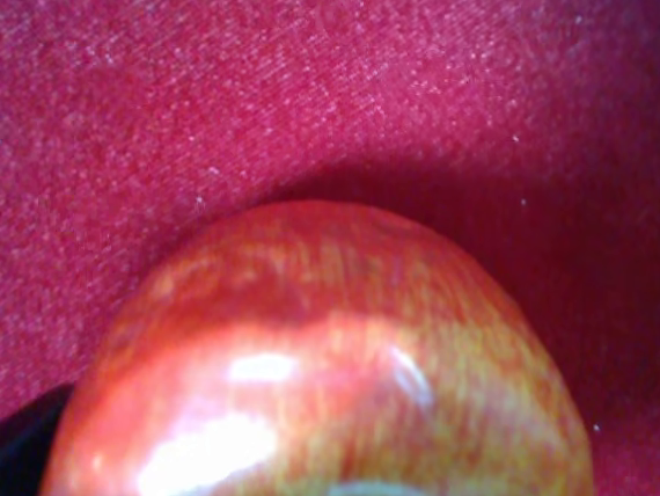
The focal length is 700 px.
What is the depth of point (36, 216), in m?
0.13
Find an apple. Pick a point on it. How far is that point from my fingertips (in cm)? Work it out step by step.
Where the fingertips would meet: pixel (396, 425), depth ≈ 12.4 cm
Apple: pixel (324, 366), depth ≈ 7.5 cm
Forward = object depth - fingertip depth = 7.5 - 12.4 = -4.9 cm
Right of the fingertips ≈ -0.9 cm
Down from the fingertips ≈ -1.8 cm
Total distance = sqrt(forward^2 + right^2 + down^2) = sqrt((-4.9)^2 + (-0.9)^2 + (-1.8)^2) = 5.3 cm
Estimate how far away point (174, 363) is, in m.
0.07
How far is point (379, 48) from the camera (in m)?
0.13
